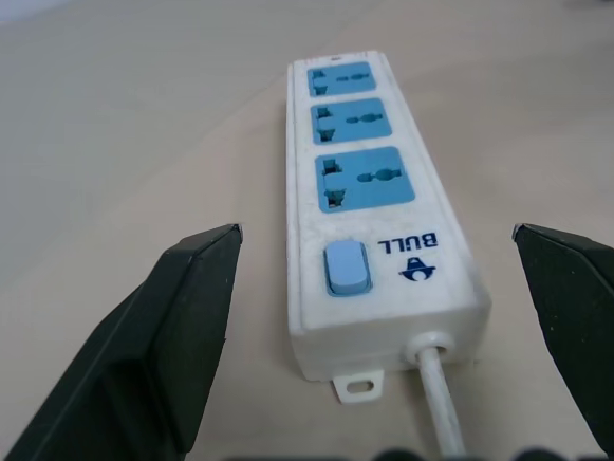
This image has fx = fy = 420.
Query: Guess how far the blue switch @ (349, 278) is from the lens. Tell me briefly.
Result: Roughly 0.125 m.
Query: the power strip @ (386, 289), width
Tell me briefly.
Result: 0.061 m wide.
Query: I'm about to grab the blue switch @ (349, 278). How wide is it? Tell me briefly.
Result: Roughly 0.013 m.
